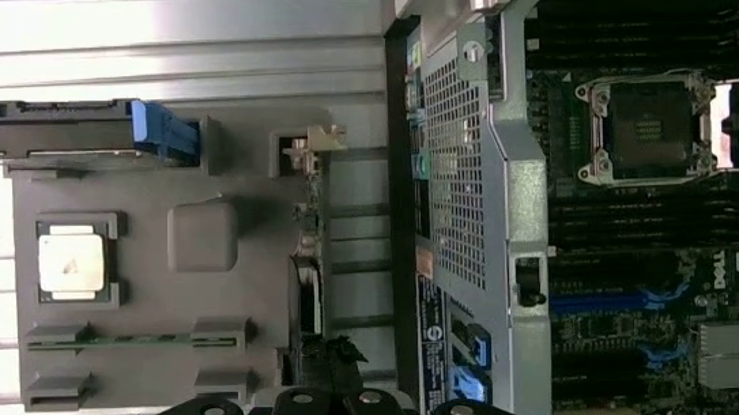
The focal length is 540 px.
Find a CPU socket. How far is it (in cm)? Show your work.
Location: (649, 121)
Edge pixels: (591, 131), (709, 127)
Apparent size = sqrt((709 - 591)^2 + (131 - 127)^2) = 118 px
True size ≈ 8.1 cm
Depth = focal length * true size / apparent size = 540 * 8.1 / 118 = 37.1 cm
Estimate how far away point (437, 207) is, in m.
0.311
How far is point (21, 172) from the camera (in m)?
0.329
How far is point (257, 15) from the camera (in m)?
0.375
